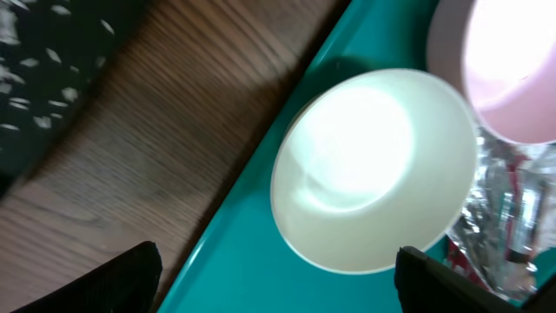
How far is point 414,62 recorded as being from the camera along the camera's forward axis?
181 mm

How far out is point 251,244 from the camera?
0.21 meters

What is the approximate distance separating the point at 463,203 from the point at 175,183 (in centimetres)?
17.8

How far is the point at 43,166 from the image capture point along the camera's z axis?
0.547 feet

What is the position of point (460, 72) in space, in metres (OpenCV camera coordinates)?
(0.090, -0.042, 0.140)

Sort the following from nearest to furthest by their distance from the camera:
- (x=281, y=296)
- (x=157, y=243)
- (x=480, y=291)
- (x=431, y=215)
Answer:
(x=480, y=291) < (x=431, y=215) < (x=157, y=243) < (x=281, y=296)

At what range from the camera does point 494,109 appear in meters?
0.19

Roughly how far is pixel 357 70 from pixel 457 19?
56 mm

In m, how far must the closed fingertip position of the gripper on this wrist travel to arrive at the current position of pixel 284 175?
0.08

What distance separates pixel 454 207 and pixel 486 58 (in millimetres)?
102

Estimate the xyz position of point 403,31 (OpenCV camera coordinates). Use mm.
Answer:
(76, -77, 172)

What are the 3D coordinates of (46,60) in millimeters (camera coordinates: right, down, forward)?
(-122, -50, 145)

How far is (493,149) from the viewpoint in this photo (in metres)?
0.16

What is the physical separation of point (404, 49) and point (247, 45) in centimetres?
9.8

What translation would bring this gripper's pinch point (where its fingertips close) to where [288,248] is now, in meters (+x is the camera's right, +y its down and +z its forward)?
(0.008, 0.036, 0.121)

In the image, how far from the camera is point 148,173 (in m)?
0.18

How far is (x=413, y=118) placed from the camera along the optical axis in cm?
17.9

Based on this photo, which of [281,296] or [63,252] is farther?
[281,296]

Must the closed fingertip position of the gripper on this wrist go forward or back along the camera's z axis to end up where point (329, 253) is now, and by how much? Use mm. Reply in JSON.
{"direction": "forward", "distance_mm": 81}

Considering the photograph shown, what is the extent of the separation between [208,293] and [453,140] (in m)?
0.20

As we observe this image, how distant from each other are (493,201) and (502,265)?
0.149ft

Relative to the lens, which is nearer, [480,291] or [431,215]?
[480,291]

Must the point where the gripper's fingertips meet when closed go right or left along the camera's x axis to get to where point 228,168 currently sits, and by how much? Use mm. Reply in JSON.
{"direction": "left", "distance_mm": 33}

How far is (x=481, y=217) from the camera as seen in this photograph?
17.7 cm

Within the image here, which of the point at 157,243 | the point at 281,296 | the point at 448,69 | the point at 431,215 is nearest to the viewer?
the point at 448,69

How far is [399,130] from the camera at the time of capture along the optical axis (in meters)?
0.19

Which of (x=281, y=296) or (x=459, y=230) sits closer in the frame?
(x=459, y=230)
